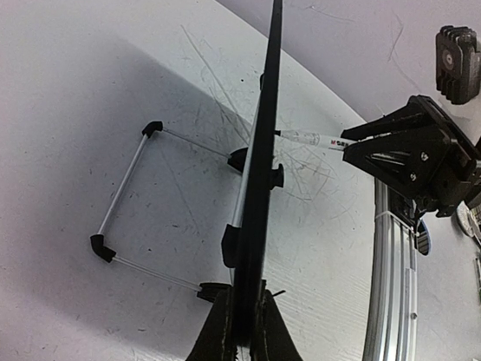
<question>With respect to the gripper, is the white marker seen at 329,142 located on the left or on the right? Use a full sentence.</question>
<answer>With the gripper as reference, the white marker seen at 329,142 sits to the right.</answer>
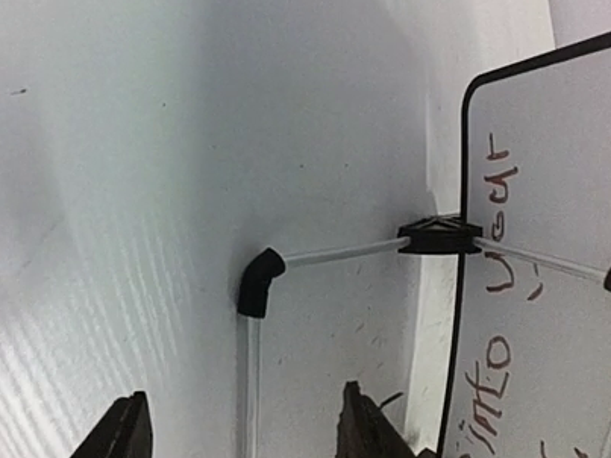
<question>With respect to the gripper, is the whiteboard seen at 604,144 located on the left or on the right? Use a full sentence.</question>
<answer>With the gripper as reference, the whiteboard seen at 604,144 sits to the right.</answer>
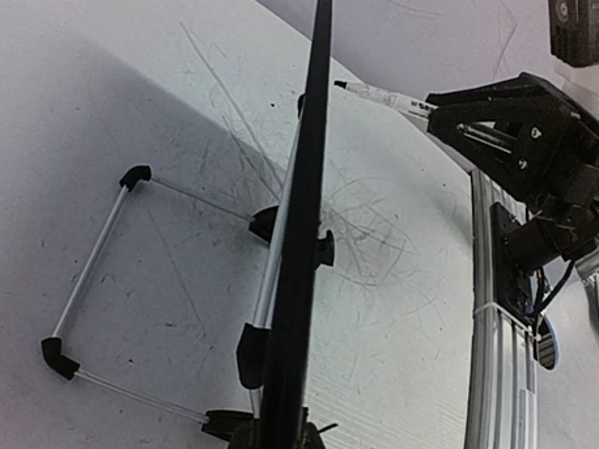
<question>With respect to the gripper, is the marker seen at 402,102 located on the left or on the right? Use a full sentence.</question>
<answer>With the gripper as reference, the marker seen at 402,102 sits to the right.</answer>
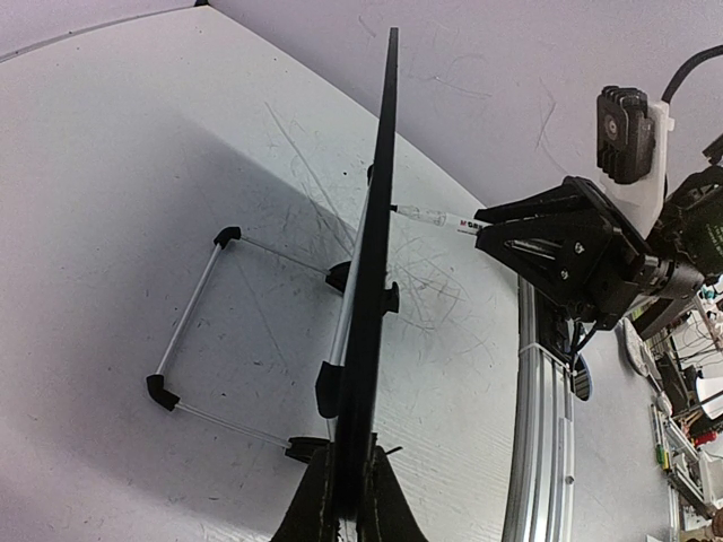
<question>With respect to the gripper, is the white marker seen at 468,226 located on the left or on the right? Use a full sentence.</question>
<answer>With the gripper as reference, the white marker seen at 468,226 sits to the right.</answer>
